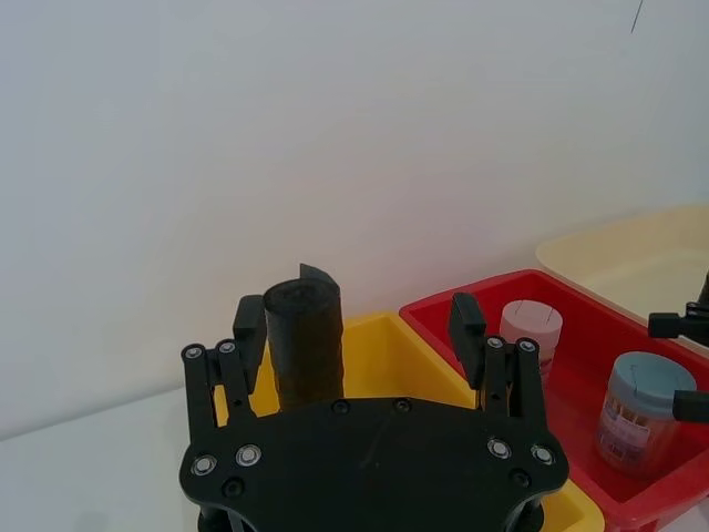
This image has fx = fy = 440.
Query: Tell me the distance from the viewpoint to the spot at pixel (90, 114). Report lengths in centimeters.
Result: Approx. 31.5 centimeters
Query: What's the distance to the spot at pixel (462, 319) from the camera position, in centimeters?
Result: Approx. 16.6 centimeters
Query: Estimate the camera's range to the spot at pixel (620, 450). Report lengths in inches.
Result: Approx. 13.5 inches
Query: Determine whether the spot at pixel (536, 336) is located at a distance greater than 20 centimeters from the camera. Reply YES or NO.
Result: YES
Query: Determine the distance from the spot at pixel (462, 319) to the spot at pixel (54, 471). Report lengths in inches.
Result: Approx. 14.9 inches
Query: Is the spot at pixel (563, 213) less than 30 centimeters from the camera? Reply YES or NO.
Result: NO
